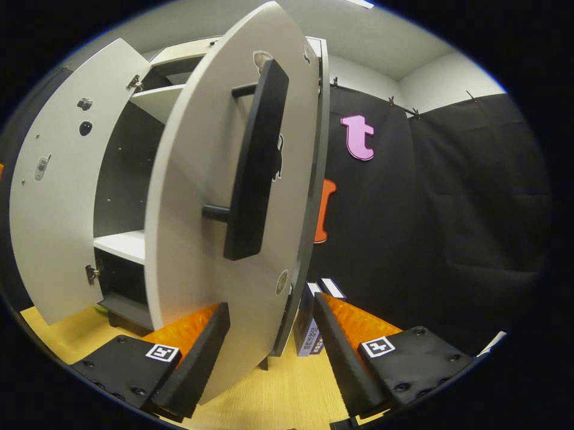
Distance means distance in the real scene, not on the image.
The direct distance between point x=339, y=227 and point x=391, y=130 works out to 26 inches.
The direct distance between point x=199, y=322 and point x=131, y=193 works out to 20 inches.
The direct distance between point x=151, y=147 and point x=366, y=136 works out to 36 inches.
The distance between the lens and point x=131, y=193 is 16 inches.
